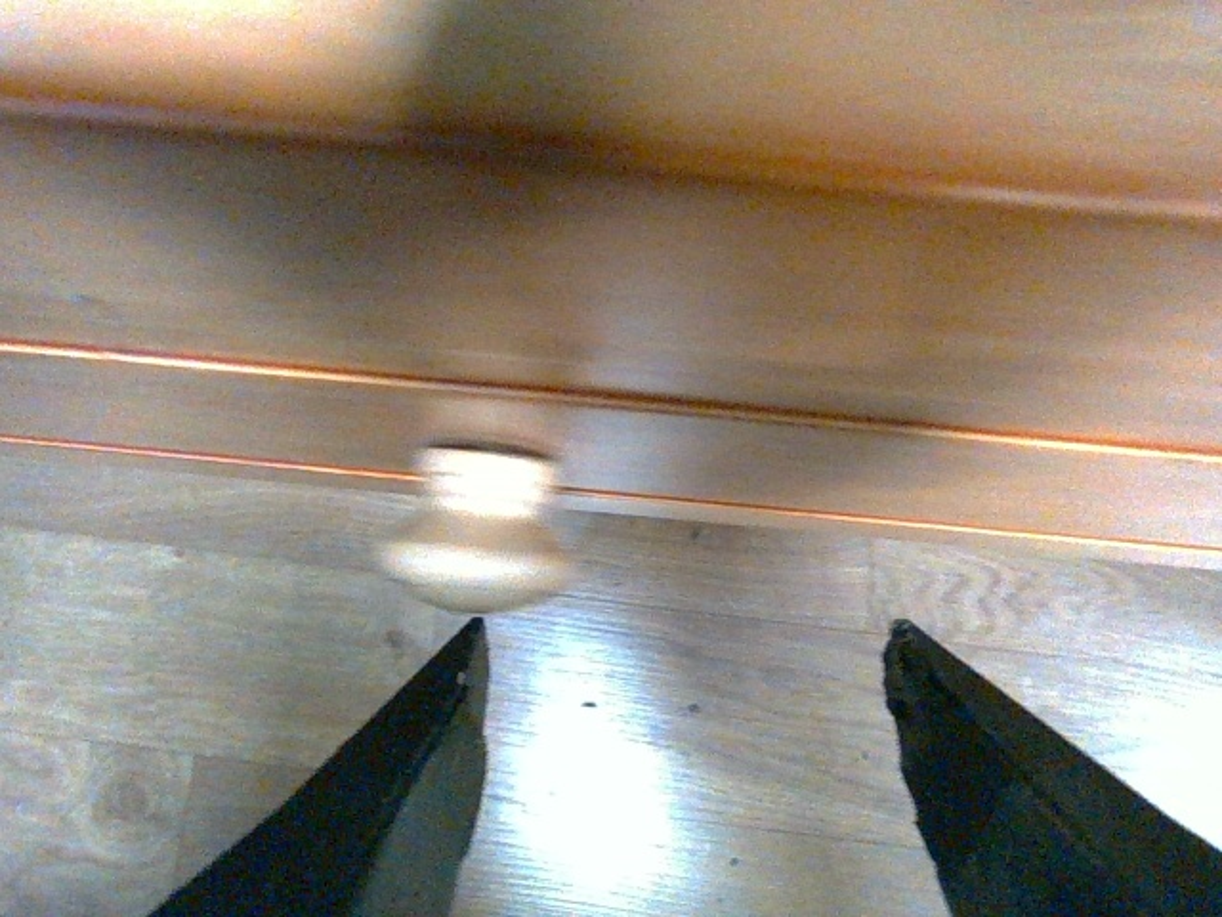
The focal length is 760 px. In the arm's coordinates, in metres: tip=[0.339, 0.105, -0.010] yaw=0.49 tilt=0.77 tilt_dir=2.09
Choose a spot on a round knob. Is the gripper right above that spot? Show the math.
Round knob: at (480, 530)
Where the gripper would land: (636, 652)
Offset right in the picture ≈ -0.024 m
Offset up in the picture ≈ 0.012 m
Picture right, in the arm's axes = (cos(yaw), sin(yaw)) = (cos(0.49), sin(0.49)) = (0.882, 0.471)
Picture up, in the arm's axes = (-sin(yaw), cos(yaw)) = (-0.471, 0.882)
Move = offset right × picture right + offset up × picture up = -0.024 × (0.882, 0.471) + 0.012 × (-0.471, 0.882) = (-0.027, -0.001) m
New position = tip + move = (0.339, 0.105) + (-0.027, -0.001) = (0.312, 0.104) m
Length of the move = √((-0.027)² + (-0.001)²) = 0.027 m
Lined up (within 0.02 m)? 0.027 ≥ 0.02, so no
